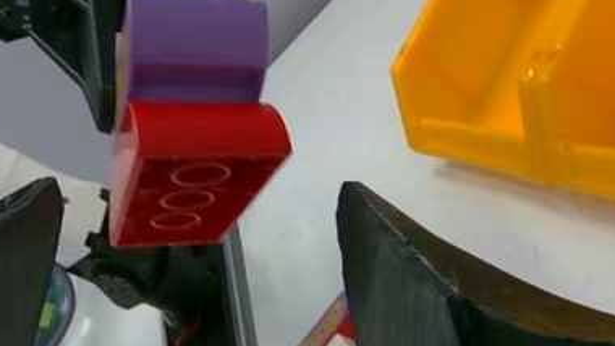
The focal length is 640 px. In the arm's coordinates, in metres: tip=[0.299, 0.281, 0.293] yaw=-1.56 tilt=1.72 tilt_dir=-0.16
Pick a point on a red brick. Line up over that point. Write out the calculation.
Red brick: at (195, 165)
Where the gripper would land: (197, 191)
Offset right in the image ≈ 0.014 m
Offset up in the image ≈ -0.011 m, ignoring height (the point only appears above the landing spot because of the viewpoint)
Image right, in the arm's axes = (cos(yaw), sin(yaw)) = (cos(-1.56), sin(-1.56)) = (0.011, -1.000)
Image up, in the arm's axes = (-sin(yaw), cos(yaw)) = (1.000, 0.011)
Move = offset right * image right + offset up * image up = 0.014 * (0.011, -1.000) + (-0.011) * (1.000, 0.011) = (-0.011, -0.014) m
New position = tip + move = (0.299, 0.281) + (-0.011, -0.014) = (0.288, 0.267) m
Distance to move = sqrt((-0.011)^2 + (-0.014)^2) = 0.018 m
Lined up before the move (within 0.02 m)? 0.018 < 0.02, so yes
